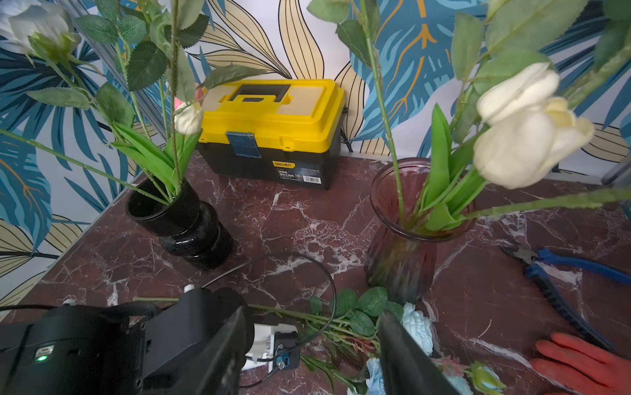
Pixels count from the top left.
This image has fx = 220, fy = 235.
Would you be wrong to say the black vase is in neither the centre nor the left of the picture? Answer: yes
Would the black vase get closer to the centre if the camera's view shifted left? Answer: yes
